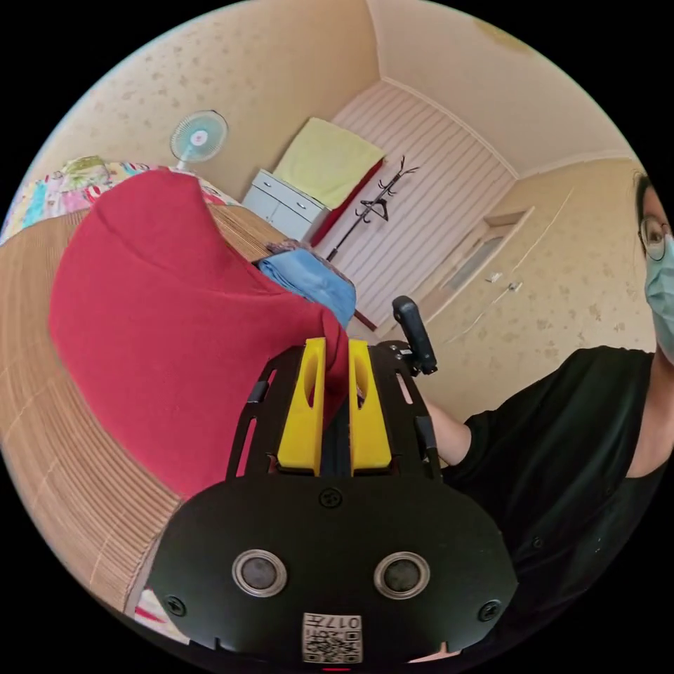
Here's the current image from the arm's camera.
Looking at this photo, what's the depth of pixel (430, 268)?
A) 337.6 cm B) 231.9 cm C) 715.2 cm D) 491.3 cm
B) 231.9 cm

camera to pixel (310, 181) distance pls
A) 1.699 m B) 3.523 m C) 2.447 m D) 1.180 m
A) 1.699 m

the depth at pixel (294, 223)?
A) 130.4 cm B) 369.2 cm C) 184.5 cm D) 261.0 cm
C) 184.5 cm

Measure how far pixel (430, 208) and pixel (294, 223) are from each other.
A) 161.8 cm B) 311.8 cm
A) 161.8 cm

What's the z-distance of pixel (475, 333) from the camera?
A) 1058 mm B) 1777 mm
A) 1058 mm

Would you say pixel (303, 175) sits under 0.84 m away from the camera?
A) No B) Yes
A) No

